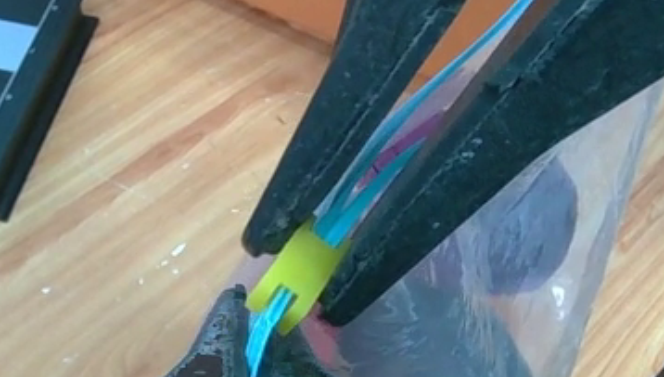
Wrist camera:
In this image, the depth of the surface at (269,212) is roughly 11.1 cm.
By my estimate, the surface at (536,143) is 9.5 cm from the camera.
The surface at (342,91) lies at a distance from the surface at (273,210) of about 2.0 cm.
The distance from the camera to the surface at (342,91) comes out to 10.1 cm.
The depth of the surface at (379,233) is 10.6 cm.
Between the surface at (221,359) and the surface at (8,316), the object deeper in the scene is the surface at (8,316).
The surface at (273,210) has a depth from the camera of 11.0 cm.
